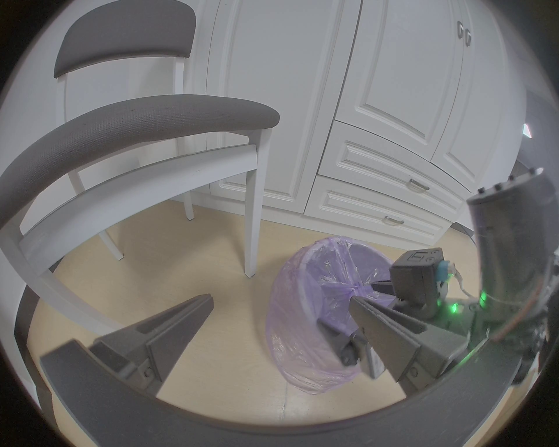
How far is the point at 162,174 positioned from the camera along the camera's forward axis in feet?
0.39

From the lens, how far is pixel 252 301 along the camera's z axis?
40.4 cm

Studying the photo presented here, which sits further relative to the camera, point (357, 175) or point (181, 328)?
point (357, 175)

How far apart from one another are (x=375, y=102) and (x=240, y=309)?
27.85 inches

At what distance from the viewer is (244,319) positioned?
0.36 meters

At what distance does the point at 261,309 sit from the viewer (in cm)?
39.0

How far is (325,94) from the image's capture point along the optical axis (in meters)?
0.33

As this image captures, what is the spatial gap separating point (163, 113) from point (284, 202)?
52.0 centimetres

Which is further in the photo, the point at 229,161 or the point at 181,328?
the point at 229,161

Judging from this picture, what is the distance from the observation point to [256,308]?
0.39 meters

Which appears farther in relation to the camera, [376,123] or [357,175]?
[357,175]

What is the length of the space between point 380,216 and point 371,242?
17.1 cm

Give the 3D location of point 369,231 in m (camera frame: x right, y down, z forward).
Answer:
(0.412, 0.032, 0.630)

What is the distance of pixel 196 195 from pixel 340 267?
0.65m

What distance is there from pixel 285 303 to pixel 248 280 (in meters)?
0.25

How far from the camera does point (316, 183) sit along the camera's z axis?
0.52m

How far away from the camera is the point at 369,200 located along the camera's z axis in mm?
527

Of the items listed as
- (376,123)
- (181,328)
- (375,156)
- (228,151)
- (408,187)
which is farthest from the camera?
(408,187)

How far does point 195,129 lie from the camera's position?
107mm

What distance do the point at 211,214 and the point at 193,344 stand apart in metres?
0.51

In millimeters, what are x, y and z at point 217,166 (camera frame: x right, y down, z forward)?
(-77, -72, 173)

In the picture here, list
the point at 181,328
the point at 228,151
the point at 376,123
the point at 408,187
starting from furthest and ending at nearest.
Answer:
the point at 408,187 → the point at 376,123 → the point at 228,151 → the point at 181,328

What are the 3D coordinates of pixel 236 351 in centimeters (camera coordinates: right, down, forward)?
(-10.5, 31.3, 29.5)
